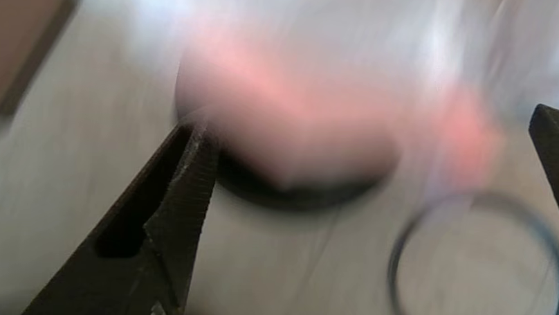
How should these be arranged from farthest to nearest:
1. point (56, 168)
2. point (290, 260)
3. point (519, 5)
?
point (56, 168) → point (290, 260) → point (519, 5)

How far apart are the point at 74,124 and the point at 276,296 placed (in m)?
0.471

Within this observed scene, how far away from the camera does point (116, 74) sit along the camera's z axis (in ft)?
2.718

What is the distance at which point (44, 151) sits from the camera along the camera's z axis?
0.844 m

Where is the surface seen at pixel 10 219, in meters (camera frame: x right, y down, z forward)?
(-0.454, 0.105, 0.832)

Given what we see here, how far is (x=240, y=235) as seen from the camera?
2.329 feet

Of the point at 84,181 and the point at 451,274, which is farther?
the point at 84,181

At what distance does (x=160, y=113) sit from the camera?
78.9cm

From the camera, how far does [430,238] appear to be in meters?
0.629

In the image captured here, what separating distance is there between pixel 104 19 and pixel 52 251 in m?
0.416

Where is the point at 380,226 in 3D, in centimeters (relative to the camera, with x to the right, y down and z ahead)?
(15.0, 10.2, 64.9)

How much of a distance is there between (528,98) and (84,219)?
72.1 cm

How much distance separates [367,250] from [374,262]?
0.066 ft

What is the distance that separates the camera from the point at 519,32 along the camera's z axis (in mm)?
557

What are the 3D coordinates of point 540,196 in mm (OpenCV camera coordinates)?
(368, 57, 588)

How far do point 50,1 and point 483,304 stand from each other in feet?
2.867

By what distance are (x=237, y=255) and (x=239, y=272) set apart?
25 millimetres

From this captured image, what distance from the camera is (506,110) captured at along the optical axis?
59.1cm

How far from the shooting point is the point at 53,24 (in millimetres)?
859

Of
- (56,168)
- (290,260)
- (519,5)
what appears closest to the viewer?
(519,5)

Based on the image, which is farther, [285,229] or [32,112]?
[32,112]

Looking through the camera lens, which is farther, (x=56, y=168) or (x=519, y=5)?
(x=56, y=168)

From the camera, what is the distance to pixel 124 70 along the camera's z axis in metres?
0.825
